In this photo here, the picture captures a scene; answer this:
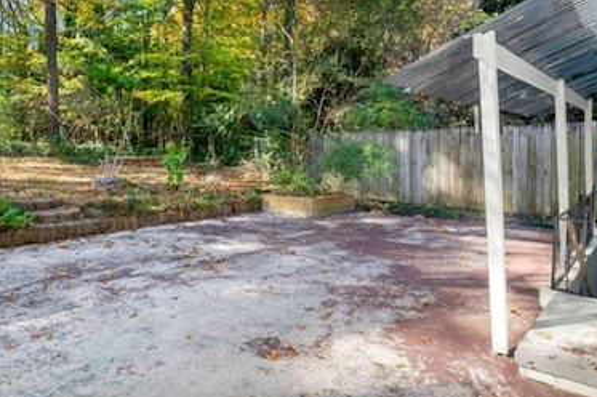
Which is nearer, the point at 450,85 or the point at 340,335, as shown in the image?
the point at 340,335

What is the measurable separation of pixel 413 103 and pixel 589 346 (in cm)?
815

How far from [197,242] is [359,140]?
4.64 m

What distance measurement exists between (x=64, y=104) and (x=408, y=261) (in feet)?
36.7

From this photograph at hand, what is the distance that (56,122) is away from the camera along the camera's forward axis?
11.8 meters

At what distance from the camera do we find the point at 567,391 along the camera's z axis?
2.57 m

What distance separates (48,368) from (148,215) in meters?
4.24

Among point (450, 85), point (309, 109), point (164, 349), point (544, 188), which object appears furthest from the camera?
point (309, 109)

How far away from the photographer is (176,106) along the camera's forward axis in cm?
1200

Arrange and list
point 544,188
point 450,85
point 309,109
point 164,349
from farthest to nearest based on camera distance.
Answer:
1. point 309,109
2. point 544,188
3. point 450,85
4. point 164,349

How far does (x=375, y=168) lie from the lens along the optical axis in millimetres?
8248

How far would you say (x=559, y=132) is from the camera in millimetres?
4767

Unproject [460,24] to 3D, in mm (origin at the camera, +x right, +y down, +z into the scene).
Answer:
(4096, -4482, 12174)

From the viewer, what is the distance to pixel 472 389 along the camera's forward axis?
8.27ft

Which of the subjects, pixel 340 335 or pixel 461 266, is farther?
pixel 461 266

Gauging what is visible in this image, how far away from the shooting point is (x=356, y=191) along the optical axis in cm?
957

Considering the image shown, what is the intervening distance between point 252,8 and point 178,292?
10.3 m

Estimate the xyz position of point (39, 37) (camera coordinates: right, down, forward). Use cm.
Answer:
(-848, -525, 1426)

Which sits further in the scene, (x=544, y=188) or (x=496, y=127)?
(x=544, y=188)

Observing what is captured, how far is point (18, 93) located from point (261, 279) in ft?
39.2

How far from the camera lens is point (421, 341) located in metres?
3.05

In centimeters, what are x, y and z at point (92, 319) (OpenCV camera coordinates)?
(-140, 81, 314)

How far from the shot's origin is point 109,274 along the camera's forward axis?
419cm
